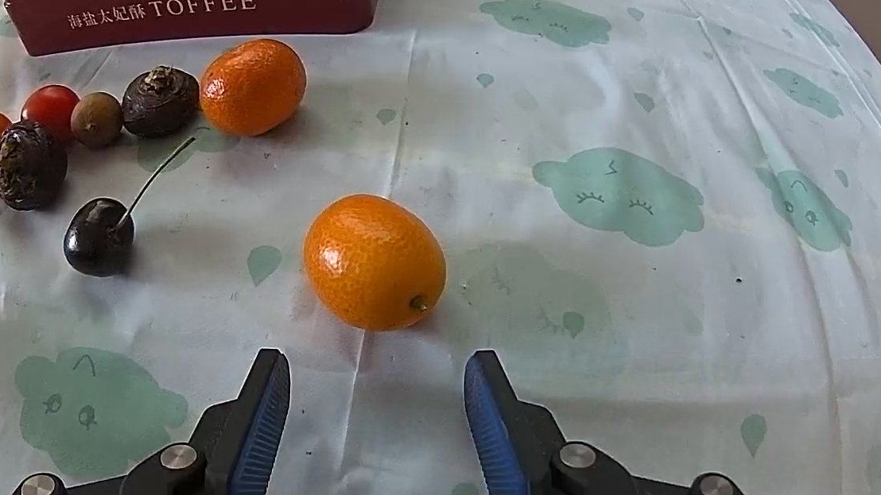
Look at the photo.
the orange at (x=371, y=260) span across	4.0 cm
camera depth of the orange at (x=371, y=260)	12.4 cm
